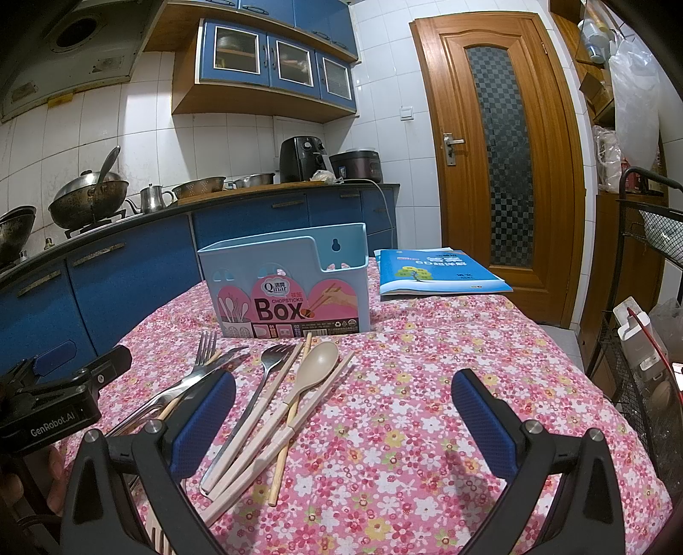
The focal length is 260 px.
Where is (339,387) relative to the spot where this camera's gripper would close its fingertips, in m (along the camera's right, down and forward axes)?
(-0.004, 0.034, 0.069)

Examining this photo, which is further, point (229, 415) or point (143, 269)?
point (143, 269)

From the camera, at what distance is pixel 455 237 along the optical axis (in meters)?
1.30

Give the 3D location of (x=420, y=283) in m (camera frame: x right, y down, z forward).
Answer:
(0.111, -0.019, 0.359)

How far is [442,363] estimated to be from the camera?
20.9cm

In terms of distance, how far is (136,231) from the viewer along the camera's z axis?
0.50 m

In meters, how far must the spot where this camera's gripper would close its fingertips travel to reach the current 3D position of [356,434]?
0.06

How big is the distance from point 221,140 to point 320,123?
2.669 ft

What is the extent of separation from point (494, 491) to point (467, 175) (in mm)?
1405

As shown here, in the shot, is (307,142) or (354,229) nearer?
(354,229)

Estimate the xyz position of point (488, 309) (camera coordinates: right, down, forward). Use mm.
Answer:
(186, 16, 297)

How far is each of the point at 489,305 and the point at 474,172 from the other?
116.0cm

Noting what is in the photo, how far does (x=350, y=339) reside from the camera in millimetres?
263

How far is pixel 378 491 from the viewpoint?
0.362 ft

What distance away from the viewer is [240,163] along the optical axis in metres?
1.20

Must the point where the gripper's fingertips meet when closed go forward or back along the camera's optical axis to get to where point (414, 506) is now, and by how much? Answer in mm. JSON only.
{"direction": "back", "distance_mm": 33}

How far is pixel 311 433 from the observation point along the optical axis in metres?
0.15

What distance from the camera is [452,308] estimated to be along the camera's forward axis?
12.22 inches

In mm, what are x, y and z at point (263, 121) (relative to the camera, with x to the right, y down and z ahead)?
(-464, -1034, 1240)

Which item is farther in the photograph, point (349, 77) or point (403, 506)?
point (349, 77)

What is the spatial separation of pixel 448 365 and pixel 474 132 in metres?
1.36

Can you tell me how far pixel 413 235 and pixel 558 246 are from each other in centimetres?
89.8

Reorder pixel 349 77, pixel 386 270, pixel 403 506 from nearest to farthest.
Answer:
pixel 403 506
pixel 386 270
pixel 349 77

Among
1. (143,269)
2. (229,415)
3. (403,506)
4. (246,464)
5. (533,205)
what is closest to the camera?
(403,506)

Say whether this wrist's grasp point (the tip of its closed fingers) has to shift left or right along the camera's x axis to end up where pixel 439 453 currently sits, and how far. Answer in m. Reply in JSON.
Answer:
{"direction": "right", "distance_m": 0.055}

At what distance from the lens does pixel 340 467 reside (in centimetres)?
12.8

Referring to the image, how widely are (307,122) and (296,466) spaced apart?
1.89 metres
